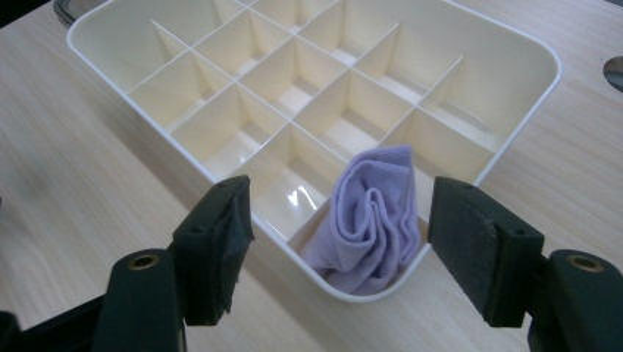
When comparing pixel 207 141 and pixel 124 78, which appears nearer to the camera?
pixel 207 141

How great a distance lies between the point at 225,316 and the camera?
20.7 centimetres

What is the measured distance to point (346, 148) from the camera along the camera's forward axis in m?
0.255

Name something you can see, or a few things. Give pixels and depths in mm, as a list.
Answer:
- folded lilac cloth (372, 220): 153 mm
- cream divided box (529, 72): 203 mm

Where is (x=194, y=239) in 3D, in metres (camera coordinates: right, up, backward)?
(-0.024, -0.013, -0.067)

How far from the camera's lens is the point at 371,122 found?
263mm

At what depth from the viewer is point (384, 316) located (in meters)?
0.200

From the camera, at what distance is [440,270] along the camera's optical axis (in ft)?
0.688

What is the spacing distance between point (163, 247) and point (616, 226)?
0.313 meters

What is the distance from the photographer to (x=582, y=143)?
0.241 meters

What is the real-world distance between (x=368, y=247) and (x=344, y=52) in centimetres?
21.5

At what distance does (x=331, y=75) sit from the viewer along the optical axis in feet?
0.850

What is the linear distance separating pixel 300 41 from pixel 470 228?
0.218 metres

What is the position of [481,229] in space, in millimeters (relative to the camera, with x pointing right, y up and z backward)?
(41, -13, -76)

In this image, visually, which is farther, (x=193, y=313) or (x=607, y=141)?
(x=607, y=141)

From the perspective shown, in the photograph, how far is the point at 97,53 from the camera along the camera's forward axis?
0.252m

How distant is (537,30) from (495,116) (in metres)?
0.127
